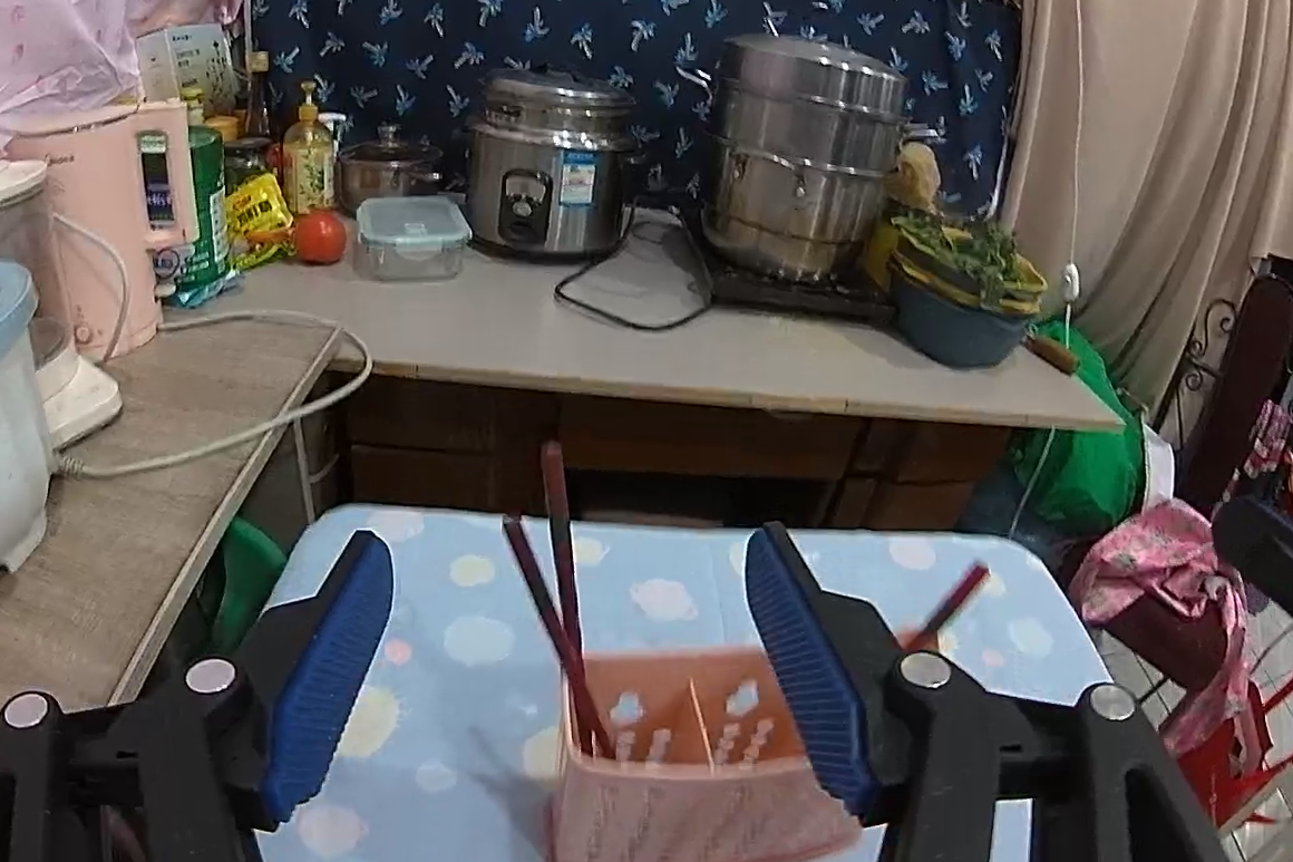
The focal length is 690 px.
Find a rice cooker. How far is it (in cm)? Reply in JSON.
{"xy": [551, 168], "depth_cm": 91.7}
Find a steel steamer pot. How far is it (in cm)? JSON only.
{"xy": [808, 168], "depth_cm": 81.2}
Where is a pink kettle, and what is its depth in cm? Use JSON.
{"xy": [116, 224], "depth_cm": 56.0}
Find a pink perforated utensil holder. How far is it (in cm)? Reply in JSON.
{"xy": [702, 782], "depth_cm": 22.6}
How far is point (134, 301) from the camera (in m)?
0.60
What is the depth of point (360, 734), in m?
0.36
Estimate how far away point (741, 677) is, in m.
0.29
